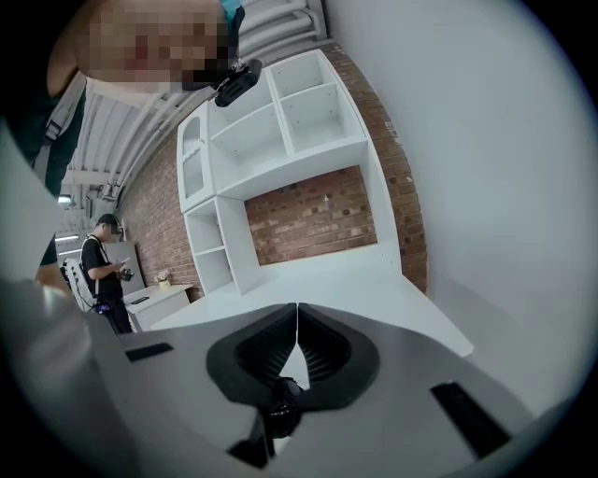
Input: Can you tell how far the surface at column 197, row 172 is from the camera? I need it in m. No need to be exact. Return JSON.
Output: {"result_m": 0.60}
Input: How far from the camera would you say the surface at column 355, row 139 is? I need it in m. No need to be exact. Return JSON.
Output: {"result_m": 0.42}
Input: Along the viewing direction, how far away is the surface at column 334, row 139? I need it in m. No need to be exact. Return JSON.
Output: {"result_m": 0.65}
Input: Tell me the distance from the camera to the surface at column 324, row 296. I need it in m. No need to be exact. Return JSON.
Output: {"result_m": 0.46}
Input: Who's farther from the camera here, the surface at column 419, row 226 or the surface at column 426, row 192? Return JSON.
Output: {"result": "surface at column 419, row 226"}
